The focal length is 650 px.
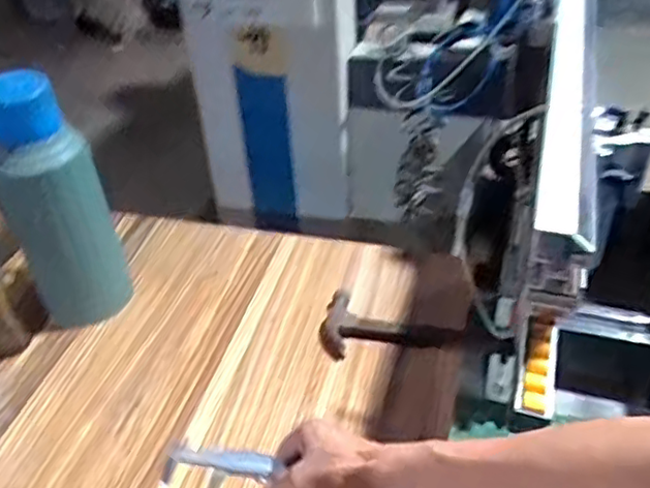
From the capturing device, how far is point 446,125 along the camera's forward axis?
4.562 ft

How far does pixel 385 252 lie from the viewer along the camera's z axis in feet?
3.965

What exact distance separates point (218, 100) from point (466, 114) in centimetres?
54.7

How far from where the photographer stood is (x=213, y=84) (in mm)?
1441

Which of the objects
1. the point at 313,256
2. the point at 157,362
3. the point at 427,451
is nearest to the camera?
the point at 427,451

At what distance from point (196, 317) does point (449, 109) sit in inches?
26.58

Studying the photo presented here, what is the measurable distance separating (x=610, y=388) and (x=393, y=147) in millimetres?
1208

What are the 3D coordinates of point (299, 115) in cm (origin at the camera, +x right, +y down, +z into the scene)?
(-5.7, -28.1, 141.1)

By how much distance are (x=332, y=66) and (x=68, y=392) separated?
0.792 metres

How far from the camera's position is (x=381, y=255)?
120.8 centimetres

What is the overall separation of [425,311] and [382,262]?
0.122 metres

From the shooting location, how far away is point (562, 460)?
1.519 feet

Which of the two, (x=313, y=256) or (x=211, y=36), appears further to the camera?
(x=211, y=36)

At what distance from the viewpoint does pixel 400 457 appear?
538mm

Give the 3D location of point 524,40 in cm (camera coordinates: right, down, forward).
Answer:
(31.2, -31.9, 103.3)

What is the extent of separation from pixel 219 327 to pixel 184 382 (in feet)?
0.420

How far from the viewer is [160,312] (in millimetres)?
1088

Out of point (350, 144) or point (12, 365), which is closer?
point (12, 365)

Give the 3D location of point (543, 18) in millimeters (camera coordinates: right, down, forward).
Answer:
(332, -344, 1006)

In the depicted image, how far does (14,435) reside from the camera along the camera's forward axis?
0.883 meters

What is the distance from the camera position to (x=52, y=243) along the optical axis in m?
1.000

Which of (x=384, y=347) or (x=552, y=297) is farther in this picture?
(x=384, y=347)

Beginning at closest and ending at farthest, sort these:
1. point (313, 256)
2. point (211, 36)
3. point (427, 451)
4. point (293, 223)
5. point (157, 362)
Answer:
point (427, 451), point (157, 362), point (313, 256), point (211, 36), point (293, 223)
